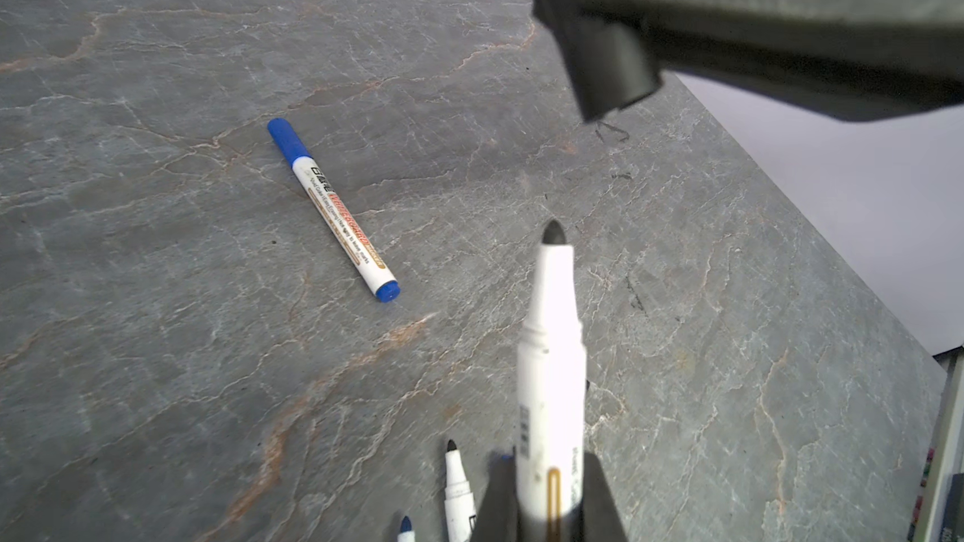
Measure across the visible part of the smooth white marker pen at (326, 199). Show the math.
Physical span ≈ 13.9 cm
Edges: (273, 119), (392, 299)
Apparent span = sqrt((392 - 273)^2 + (299 - 119)^2) = 216 px
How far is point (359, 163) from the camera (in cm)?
26.9
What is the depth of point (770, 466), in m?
0.272
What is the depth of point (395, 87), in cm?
32.5
